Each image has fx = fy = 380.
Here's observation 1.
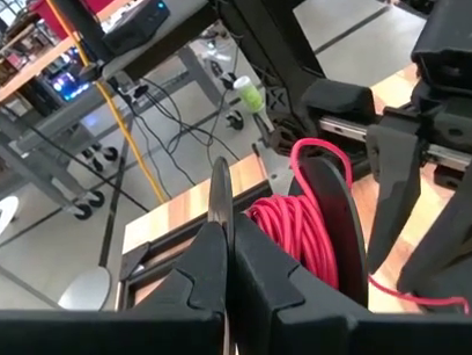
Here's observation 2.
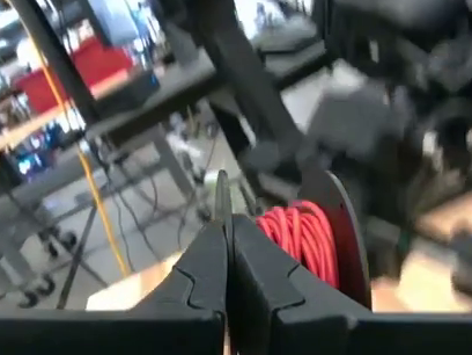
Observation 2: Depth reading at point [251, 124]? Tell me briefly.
Roughly 1.5 feet.
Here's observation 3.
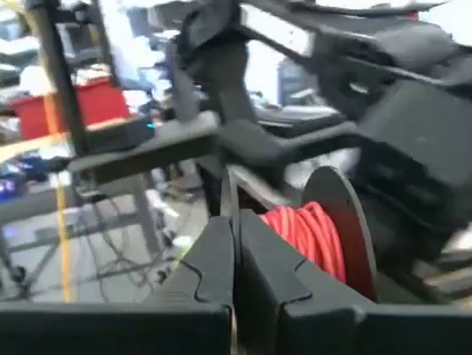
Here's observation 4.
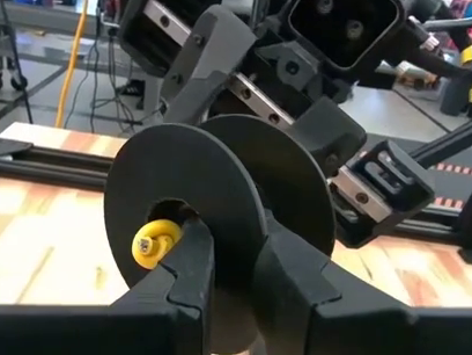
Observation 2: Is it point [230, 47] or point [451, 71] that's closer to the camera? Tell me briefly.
Point [451, 71] is the nearer one.
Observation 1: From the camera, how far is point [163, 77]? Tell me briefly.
The depth is 6.9 feet.
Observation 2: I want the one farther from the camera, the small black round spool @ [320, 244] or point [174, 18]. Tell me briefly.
point [174, 18]
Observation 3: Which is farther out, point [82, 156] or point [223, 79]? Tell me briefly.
Farther: point [82, 156]
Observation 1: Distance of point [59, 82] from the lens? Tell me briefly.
7.4 feet or so.
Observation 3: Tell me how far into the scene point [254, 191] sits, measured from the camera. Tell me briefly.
0.7 feet, roughly.
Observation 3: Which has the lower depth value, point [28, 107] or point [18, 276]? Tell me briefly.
Closer: point [28, 107]
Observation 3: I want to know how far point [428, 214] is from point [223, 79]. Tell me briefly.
Straight line: 1.0 feet.
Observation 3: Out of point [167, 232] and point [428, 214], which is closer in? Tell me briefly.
Point [428, 214] is the nearer one.
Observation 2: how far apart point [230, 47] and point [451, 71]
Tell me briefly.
~0.8 feet
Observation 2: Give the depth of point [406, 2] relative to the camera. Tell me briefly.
I'd say 0.8 feet.
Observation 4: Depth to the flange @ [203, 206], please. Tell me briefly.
It's about 0.3 feet away.
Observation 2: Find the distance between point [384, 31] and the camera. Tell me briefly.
Roughly 0.8 feet.
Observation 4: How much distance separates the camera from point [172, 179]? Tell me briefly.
0.3 feet or so.
